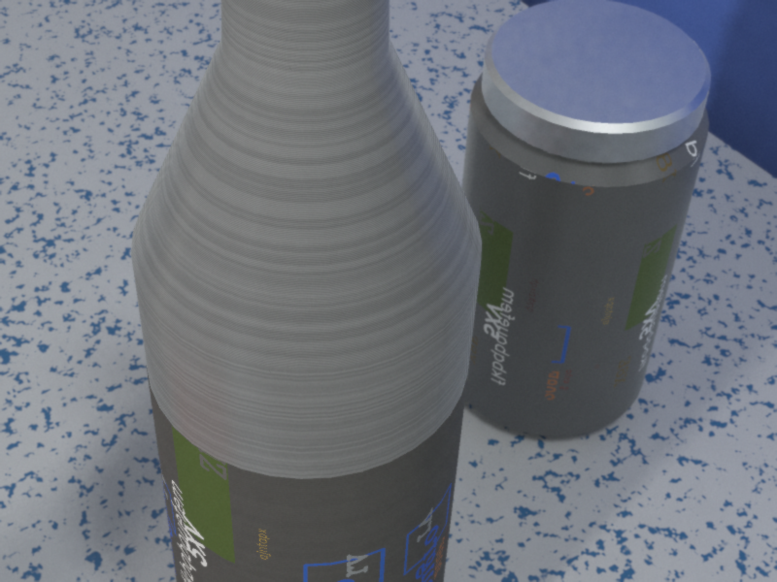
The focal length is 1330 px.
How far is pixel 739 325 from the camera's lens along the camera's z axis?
535mm

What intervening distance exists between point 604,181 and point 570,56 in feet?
0.140

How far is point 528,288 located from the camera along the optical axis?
17.15 inches

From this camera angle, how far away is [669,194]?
41.2 centimetres

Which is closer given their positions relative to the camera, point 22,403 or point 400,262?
point 400,262

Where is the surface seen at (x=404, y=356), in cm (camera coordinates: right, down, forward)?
(0.3, 1.3, 27.0)

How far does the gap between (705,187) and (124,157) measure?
0.853 ft

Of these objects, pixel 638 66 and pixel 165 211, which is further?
pixel 638 66

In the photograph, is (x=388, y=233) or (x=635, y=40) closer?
(x=388, y=233)

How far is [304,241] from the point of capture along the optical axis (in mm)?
253

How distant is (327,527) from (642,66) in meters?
0.187

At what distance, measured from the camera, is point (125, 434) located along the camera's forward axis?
0.485m

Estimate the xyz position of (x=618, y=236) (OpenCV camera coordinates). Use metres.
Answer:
(0.072, -0.017, 0.415)

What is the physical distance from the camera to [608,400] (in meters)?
0.477

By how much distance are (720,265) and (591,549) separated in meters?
0.159

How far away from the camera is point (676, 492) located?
0.476 m

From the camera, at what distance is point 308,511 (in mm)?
297
